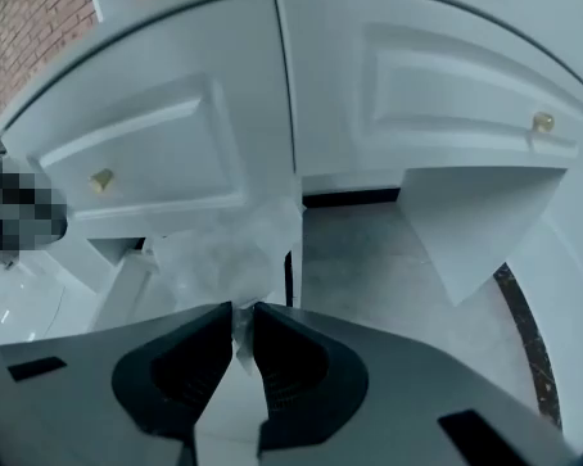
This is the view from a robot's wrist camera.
[request] Estimate the camera's range to the surface at <292, 152>.
[reply] 6.1 inches or so.
[request] Given the surface at <226, 131> and the surface at <275, 188>, return the one farther from the camera.
[reply] Probably the surface at <275, 188>.
[request] Tell me which of the surface at <355, 150> and the surface at <391, 67> is more distant from the lens.
[reply] Farther: the surface at <355, 150>
[request] how far the surface at <391, 67> from the surface at <226, 131>
[reply] roughly 5.3 inches
